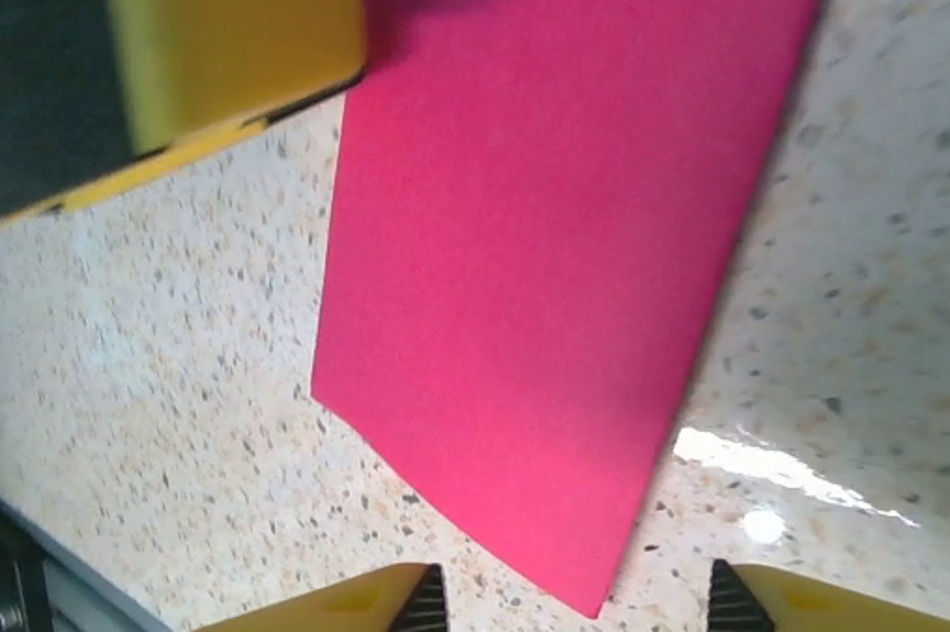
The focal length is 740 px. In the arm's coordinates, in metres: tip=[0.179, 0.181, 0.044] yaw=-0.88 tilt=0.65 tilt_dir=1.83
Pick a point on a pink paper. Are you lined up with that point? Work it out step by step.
Pink paper: at (561, 114)
Going straight down, the gripper lands at: (712, 488)
Error right in the picture ≈ -0.028 m
Error up in the picture ≈ 0.063 m
Picture right, in the arm's axes = (cos(yaw), sin(yaw)) = (cos(-0.88), sin(-0.88)) = (0.637, -0.771)
Picture up, in the arm's axes = (-sin(yaw), cos(yaw)) = (0.771, 0.637)
Move = error right * picture right + error up * picture up = -0.028 * (0.637, -0.771) + 0.063 * (0.771, 0.637) = (0.031, 0.062) m
Target = tip + move = (0.179, 0.181) + (0.031, 0.062) = (0.210, 0.243) m
Length of the move = sqrt(0.031^2 + 0.062^2) = 0.069 m
Lined up (within 0.02 m)? 0.069 >= 0.02, so no
